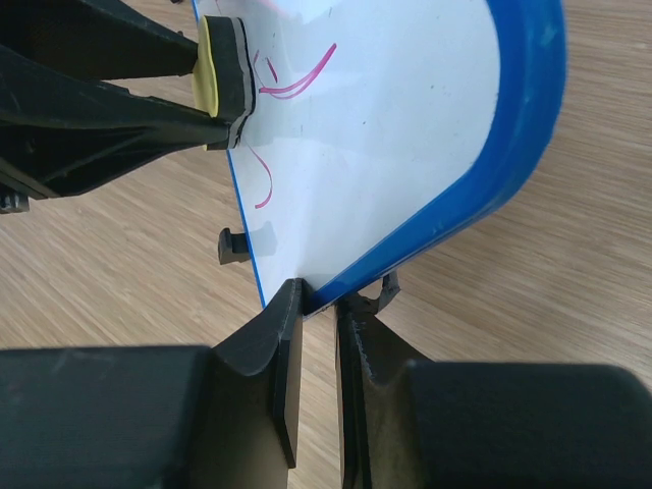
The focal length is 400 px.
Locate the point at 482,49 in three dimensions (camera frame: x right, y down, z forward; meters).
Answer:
(0.024, -0.030, 0.061)

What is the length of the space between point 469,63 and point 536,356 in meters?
0.16

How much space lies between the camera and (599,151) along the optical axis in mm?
180

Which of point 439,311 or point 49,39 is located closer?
point 49,39

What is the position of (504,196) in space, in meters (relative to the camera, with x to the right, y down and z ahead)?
(0.029, -0.008, 0.064)

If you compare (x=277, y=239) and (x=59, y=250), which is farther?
(x=59, y=250)

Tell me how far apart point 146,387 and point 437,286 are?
0.624 feet

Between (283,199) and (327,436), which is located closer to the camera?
(283,199)

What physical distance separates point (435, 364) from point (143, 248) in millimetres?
321

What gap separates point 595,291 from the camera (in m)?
0.18

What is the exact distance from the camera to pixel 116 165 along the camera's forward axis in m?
0.18

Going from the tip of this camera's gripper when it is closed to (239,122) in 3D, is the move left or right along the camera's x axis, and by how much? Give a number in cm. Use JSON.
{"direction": "left", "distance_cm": 3.7}

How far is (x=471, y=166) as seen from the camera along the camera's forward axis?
0.216ft

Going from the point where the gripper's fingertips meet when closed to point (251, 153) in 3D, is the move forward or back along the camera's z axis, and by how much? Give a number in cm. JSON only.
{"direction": "forward", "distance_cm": 3.6}

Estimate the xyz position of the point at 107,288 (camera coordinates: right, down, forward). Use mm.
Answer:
(-183, 37, 330)

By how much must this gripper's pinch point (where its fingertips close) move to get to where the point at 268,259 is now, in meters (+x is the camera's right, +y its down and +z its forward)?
(-0.026, -0.011, 0.044)

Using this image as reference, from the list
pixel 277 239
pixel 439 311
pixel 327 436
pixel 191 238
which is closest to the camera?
pixel 277 239

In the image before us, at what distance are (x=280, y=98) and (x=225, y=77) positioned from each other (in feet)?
0.11

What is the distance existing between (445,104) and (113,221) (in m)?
0.33

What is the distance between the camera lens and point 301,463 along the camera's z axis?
235 mm

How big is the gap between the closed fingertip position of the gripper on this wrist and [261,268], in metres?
0.07

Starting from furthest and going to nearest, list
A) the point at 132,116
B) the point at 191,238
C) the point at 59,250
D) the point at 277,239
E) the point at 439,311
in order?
the point at 59,250 > the point at 191,238 > the point at 439,311 > the point at 277,239 > the point at 132,116

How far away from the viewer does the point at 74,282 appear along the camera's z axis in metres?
0.35

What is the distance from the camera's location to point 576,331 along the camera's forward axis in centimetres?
17.8

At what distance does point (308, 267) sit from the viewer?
14.3 cm

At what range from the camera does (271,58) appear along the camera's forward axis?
0.454ft

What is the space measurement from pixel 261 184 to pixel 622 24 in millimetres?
180
